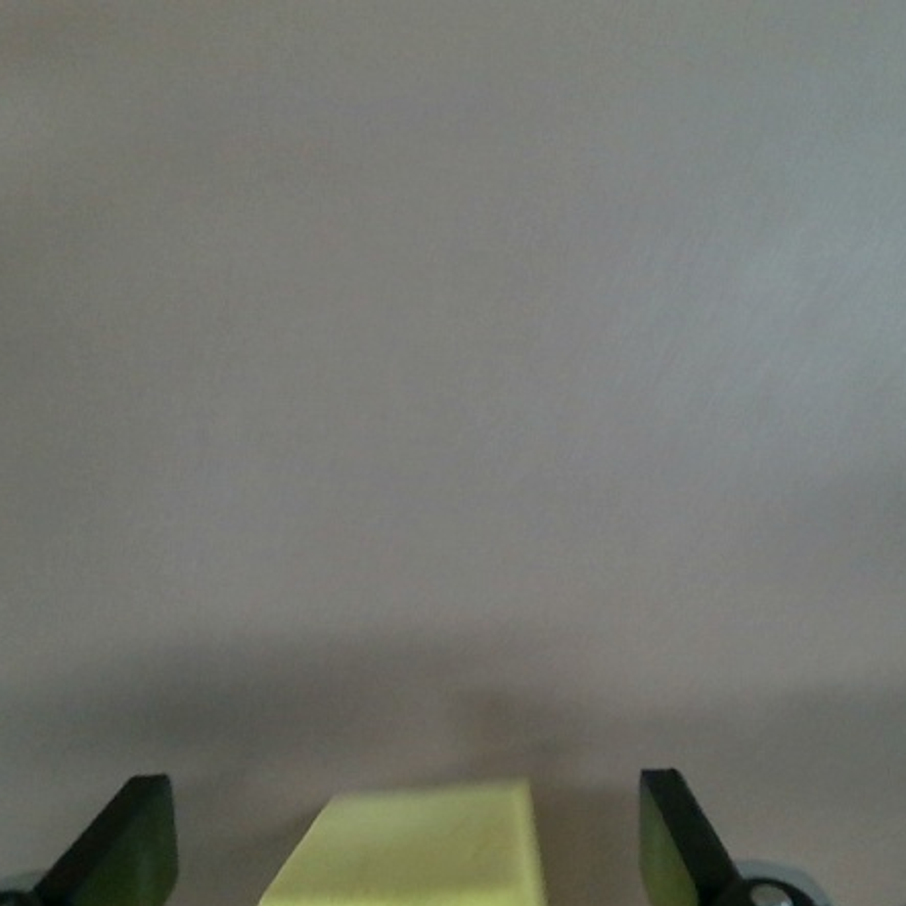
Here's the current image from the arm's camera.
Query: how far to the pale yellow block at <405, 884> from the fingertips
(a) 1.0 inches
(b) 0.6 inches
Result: (a)
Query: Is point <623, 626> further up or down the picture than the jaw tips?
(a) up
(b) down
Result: (a)
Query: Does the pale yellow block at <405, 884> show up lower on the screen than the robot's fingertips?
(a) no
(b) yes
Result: (b)
